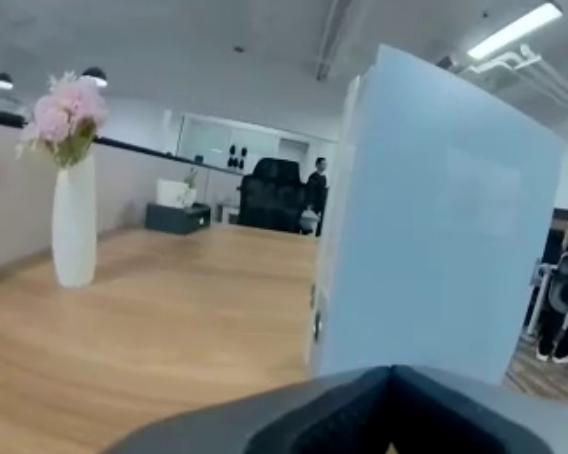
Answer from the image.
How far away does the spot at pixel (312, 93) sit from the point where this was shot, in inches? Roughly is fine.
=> 216 inches, roughly.
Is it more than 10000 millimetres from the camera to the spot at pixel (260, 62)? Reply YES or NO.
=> NO
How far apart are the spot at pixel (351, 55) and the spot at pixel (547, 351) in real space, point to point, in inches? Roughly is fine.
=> ~202 inches
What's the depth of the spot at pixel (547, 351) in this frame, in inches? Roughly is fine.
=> The camera is 49 inches from the spot at pixel (547, 351).
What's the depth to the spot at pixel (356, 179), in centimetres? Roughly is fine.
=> The depth is 18 centimetres.
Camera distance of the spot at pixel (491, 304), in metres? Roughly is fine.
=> Looks like 0.20 metres.
